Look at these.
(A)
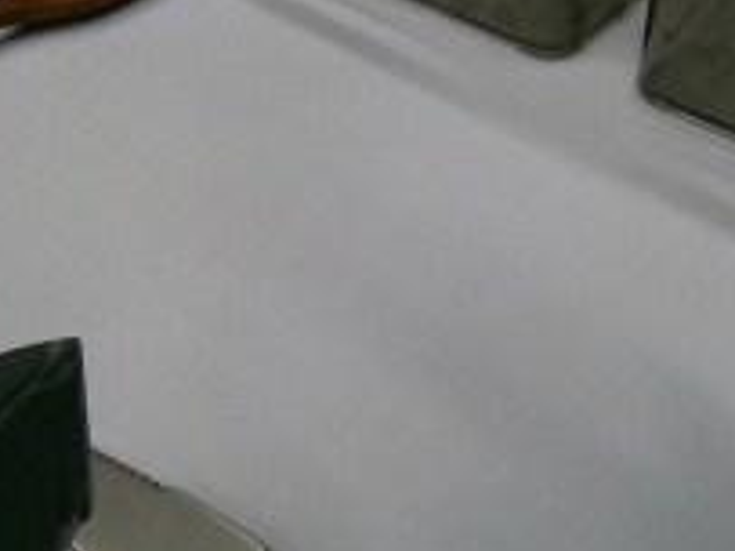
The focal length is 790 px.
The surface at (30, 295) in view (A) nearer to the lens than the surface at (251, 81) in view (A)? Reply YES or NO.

YES

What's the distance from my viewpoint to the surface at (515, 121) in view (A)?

It's about 215 millimetres away.

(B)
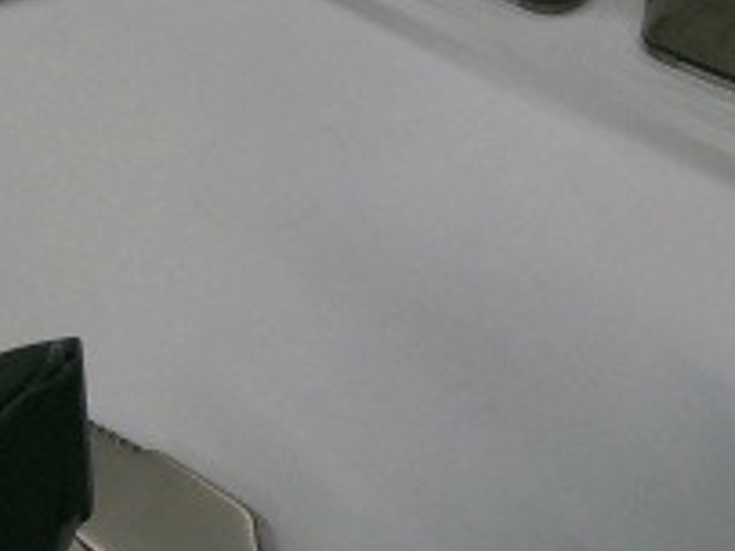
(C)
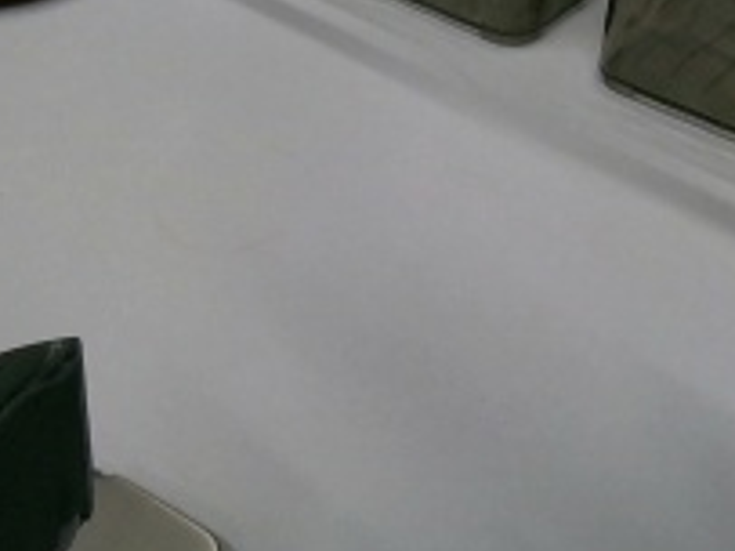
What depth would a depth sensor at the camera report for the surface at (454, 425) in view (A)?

I'd estimate 157 millimetres.

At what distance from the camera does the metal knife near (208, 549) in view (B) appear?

Depth: 131 millimetres.

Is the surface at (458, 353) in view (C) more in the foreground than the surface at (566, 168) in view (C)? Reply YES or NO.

YES

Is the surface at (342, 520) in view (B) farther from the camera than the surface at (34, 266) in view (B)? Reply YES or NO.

NO

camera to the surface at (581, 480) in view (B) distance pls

It's about 134 millimetres away.

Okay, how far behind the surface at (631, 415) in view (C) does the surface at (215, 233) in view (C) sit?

About 39 millimetres further away.

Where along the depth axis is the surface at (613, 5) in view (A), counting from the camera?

Roughly 235 millimetres.

